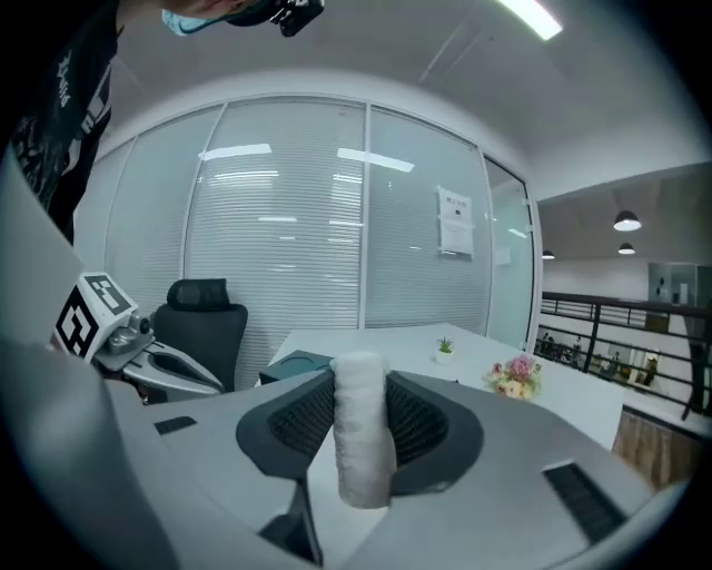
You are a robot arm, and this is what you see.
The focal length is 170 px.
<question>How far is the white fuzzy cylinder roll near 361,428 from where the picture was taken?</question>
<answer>Estimated at 3.6 in.</answer>
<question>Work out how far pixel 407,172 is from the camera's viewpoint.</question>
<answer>Its depth is about 40.5 in.</answer>
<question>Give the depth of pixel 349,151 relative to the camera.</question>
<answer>36.8 in, roughly.</answer>
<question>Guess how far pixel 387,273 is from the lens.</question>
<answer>It's 40.3 in away.</answer>
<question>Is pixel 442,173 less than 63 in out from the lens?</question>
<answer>yes</answer>
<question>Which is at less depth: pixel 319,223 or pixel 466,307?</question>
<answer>Should be pixel 319,223.</answer>
